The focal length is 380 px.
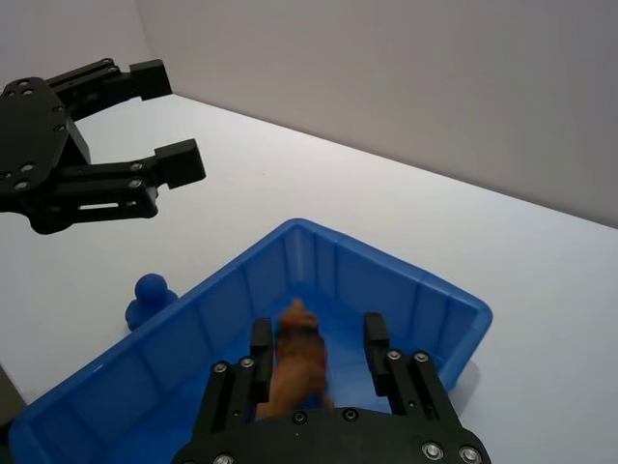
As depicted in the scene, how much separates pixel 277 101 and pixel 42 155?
20.57 inches

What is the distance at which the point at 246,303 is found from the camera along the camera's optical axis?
31.7cm

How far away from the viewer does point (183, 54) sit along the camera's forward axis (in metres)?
0.736

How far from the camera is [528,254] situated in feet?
1.279

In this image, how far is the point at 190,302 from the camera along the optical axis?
0.884 feet

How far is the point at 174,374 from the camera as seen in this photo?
0.280 metres

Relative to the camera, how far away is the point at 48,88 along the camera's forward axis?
0.188 meters

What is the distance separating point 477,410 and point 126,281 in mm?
343

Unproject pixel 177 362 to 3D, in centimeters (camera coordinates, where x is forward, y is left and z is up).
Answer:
(27.9, 9.5, -9.6)

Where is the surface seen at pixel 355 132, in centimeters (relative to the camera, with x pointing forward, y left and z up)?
(57.6, -7.4, 15.1)

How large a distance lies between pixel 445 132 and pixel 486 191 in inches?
3.57

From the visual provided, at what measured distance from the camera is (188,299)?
0.270m

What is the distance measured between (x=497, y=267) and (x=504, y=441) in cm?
17.4

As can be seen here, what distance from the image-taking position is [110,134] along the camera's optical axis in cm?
67.2

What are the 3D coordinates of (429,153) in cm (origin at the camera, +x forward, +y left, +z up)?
(51.6, -16.6, 10.8)

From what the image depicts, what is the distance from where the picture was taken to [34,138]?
0.544ft

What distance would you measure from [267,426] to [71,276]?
0.384 meters

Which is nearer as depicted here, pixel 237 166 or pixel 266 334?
pixel 266 334

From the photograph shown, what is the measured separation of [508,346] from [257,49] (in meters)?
0.549

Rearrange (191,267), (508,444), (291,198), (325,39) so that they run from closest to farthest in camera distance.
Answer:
(508,444)
(191,267)
(291,198)
(325,39)

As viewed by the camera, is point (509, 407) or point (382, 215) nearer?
point (509, 407)

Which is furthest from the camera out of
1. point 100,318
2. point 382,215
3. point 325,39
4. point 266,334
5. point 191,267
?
point 325,39

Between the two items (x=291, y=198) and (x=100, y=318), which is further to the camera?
(x=291, y=198)
